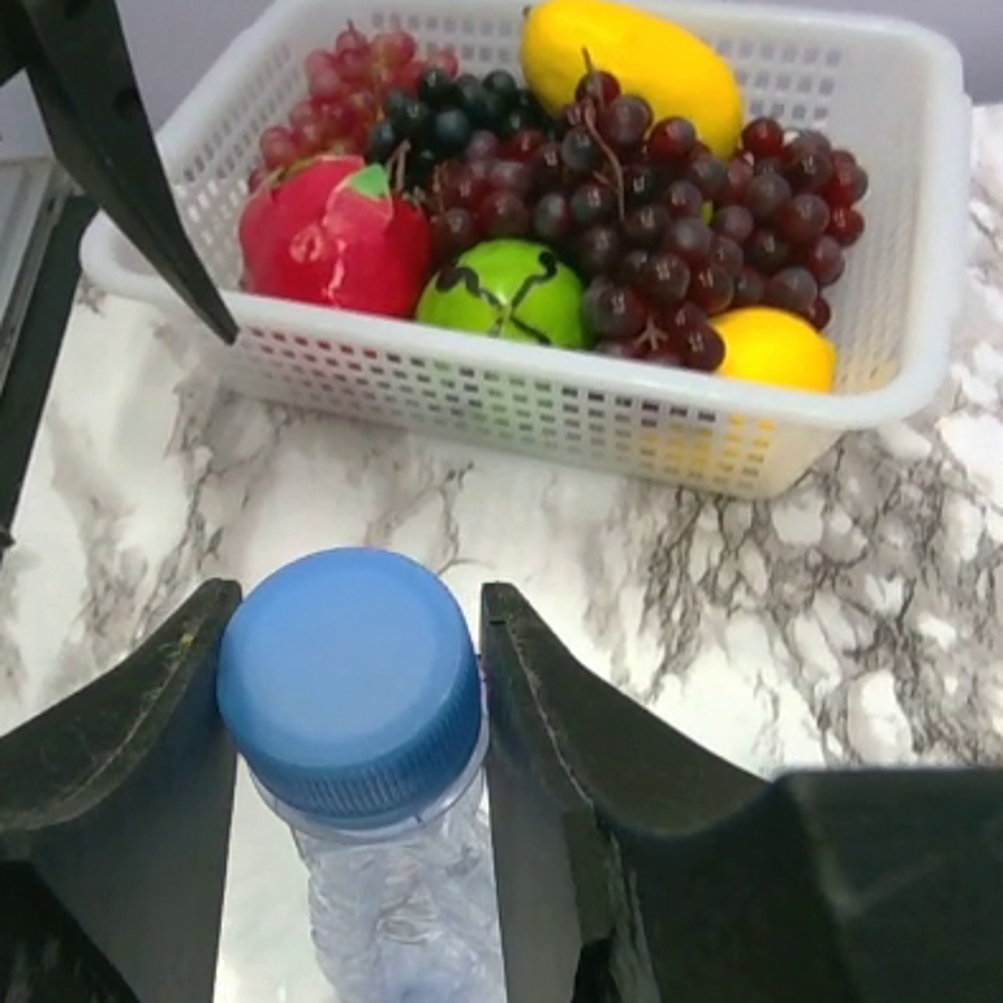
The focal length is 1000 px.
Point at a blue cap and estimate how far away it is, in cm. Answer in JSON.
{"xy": [350, 688], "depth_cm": 11.8}
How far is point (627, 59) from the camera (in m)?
0.468
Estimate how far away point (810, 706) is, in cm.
38.1
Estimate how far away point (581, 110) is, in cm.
43.6
